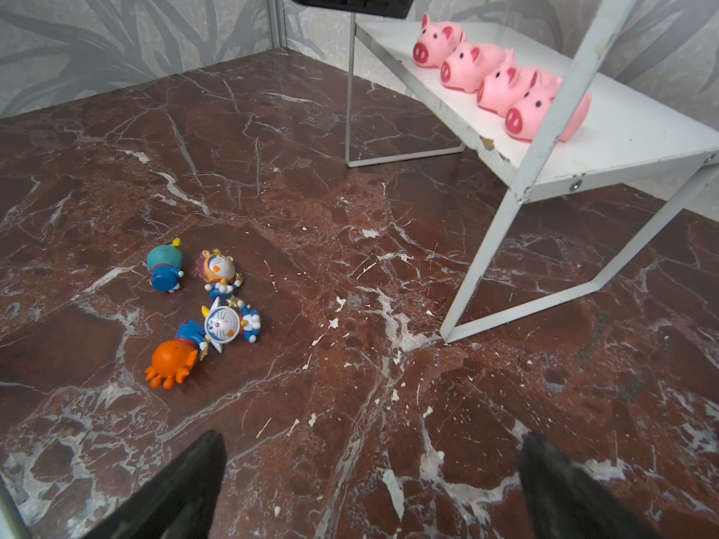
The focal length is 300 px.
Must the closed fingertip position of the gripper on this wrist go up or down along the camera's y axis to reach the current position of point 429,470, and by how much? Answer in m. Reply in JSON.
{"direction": "down", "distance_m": 0.085}

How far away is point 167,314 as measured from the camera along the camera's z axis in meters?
0.282

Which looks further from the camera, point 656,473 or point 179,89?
point 179,89

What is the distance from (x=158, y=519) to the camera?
6.7cm

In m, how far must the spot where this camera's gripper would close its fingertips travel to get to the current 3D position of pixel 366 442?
0.150

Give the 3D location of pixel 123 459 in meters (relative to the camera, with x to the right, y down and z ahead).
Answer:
(-0.160, 0.122, 0.211)

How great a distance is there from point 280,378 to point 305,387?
0.87 inches

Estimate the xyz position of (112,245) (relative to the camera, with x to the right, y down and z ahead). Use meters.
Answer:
(-0.261, -0.024, 0.330)

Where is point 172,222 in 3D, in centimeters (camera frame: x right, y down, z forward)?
(-21.5, -5.0, 35.7)

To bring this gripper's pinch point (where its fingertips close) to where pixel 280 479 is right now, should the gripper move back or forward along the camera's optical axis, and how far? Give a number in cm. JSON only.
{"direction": "forward", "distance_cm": 11.5}

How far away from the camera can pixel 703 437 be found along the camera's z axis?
243 millimetres

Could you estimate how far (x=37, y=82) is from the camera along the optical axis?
523 millimetres

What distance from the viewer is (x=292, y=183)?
41.9 centimetres

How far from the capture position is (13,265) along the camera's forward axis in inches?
12.00

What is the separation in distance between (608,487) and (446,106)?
28.6cm

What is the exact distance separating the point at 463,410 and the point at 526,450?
0.172 m

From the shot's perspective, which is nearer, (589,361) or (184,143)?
(589,361)

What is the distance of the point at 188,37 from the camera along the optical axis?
25.92 inches

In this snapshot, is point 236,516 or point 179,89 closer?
point 236,516

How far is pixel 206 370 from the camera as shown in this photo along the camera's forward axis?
0.830 ft

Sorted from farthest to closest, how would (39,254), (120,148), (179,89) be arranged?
(179,89) > (120,148) > (39,254)

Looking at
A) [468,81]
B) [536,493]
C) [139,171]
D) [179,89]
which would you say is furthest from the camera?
[179,89]

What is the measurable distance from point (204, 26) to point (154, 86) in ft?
0.667

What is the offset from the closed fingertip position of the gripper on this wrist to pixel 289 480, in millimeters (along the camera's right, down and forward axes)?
(-49, 85, 115)

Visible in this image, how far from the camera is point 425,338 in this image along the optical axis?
284 millimetres

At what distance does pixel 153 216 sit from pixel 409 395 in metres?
0.338

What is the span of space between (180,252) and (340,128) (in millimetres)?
338
